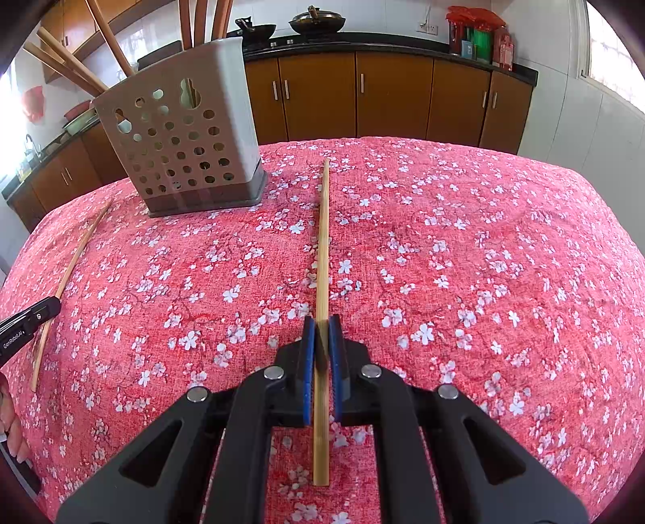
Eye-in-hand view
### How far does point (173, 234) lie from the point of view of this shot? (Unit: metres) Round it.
0.19 metres.

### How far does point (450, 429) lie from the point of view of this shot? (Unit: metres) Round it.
0.05 metres.

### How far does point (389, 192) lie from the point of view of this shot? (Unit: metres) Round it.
0.21 metres.

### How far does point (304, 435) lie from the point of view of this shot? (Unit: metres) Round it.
0.09 metres.

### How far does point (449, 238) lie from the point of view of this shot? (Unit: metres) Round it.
0.17 metres.

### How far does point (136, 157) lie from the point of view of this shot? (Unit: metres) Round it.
0.16 metres.

